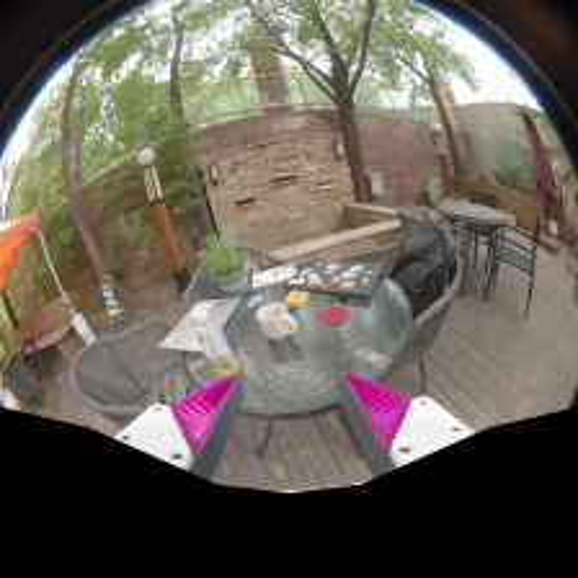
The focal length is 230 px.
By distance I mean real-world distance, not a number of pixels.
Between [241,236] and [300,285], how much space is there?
308.9 centimetres

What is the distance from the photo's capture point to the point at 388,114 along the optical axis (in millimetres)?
3260

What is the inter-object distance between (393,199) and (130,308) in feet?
17.258

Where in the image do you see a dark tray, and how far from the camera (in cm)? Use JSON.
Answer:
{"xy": [339, 279], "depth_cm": 82.6}

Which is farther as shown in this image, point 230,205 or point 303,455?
point 230,205

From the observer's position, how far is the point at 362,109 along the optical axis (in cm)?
314.4

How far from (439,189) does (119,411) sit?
595.7 centimetres

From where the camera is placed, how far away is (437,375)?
3.459 ft

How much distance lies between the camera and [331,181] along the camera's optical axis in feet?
12.011

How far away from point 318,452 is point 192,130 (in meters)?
3.670

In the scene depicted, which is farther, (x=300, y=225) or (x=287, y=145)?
(x=300, y=225)

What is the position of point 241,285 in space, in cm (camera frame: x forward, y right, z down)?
(97.8, -21.6, -1.2)

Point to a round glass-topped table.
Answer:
(290, 362)

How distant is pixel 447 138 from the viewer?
322.3 cm

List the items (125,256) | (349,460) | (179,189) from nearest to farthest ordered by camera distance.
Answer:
(349,460)
(179,189)
(125,256)

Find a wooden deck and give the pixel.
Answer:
(504, 362)

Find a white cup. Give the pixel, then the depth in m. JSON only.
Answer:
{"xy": [277, 321], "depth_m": 0.608}

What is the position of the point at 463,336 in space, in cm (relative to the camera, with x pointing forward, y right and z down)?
(121.4, 122.6, 34.8)

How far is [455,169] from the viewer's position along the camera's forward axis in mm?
3600

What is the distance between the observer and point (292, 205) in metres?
3.690

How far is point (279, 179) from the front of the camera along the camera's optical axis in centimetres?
345.5
